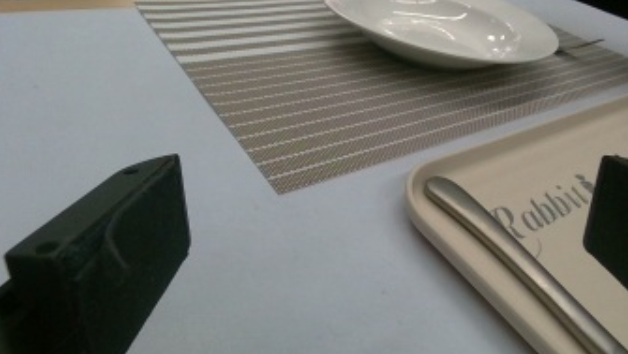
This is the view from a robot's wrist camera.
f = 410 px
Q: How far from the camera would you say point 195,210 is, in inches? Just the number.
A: 7.5
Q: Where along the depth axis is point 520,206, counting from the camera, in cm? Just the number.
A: 20.9
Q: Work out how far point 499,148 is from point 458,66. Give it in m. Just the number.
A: 0.101
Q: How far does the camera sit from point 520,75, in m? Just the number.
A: 0.352
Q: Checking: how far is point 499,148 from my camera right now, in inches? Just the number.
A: 9.5
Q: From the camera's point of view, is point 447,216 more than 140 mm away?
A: Yes
